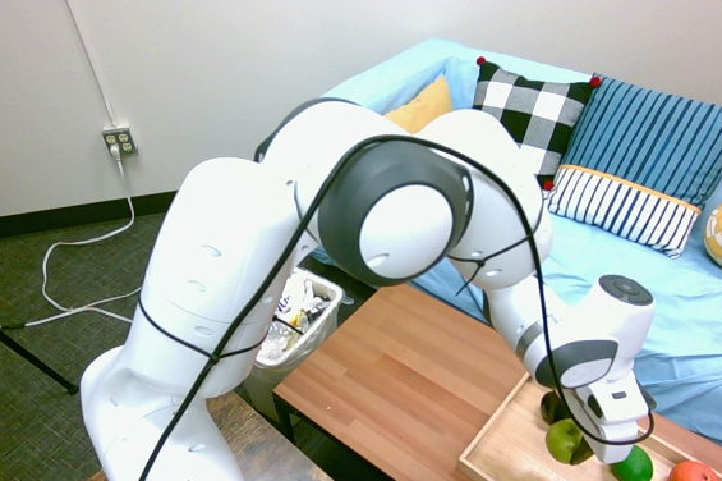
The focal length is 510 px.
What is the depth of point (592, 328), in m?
0.62
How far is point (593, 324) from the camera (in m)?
0.62
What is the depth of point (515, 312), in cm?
68.2
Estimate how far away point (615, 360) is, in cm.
63.7
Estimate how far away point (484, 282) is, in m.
0.50
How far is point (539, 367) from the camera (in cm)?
63.7
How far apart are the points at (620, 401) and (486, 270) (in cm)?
35.0
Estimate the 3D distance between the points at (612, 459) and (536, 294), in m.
0.26
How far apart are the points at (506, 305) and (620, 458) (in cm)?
27.3
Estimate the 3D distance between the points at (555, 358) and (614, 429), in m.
0.16
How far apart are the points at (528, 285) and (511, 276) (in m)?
0.22
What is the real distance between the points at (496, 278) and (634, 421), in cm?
36.8
